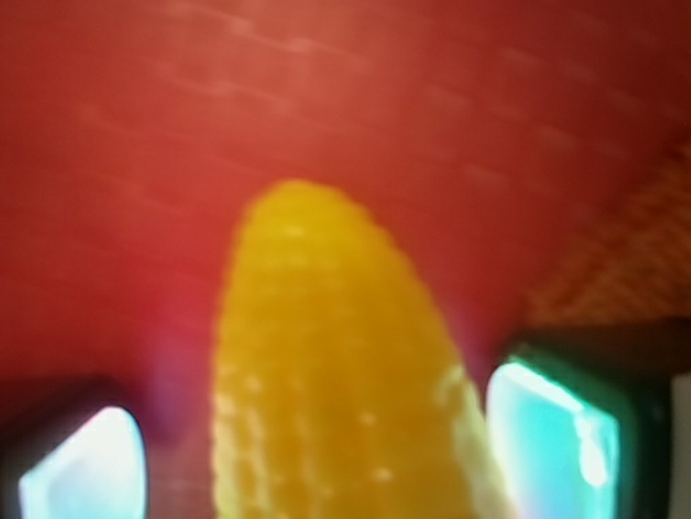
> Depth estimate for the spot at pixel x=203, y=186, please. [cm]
Estimated at 5.9 cm.
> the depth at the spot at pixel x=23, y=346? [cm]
Somewhere near 6.1 cm.
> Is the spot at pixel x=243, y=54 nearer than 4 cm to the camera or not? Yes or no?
no
